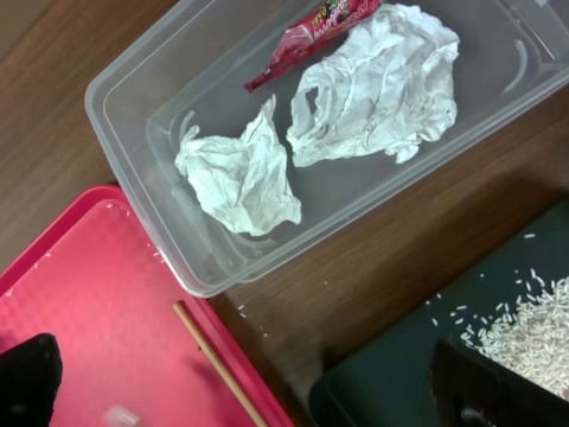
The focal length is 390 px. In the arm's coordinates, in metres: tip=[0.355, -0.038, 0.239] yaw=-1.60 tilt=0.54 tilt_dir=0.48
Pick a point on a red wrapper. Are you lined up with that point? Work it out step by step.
Red wrapper: pixel (309, 34)
Spot straight below the gripper: (326, 264)
Error right in the image ≈ -0.011 m
Error up in the image ≈ 0.191 m
Image right, in the arm's axes = (cos(yaw), sin(yaw)) = (cos(-1.60), sin(-1.60)) = (-0.029, -1.000)
Image up, in the arm's axes = (-sin(yaw), cos(yaw)) = (1.000, -0.029)
Move = error right × image right + error up × image up = -0.011 × (-0.029, -1.000) + 0.191 × (1.000, -0.029) = (0.191, 0.005) m
New position = tip + move = (0.355, -0.038) + (0.191, 0.005) = (0.546, -0.033) m
Length of the move = √(0.191² + 0.005²) = 0.191 m
Lined up (within 0.02 m)? 0.191 ≥ 0.02, so no
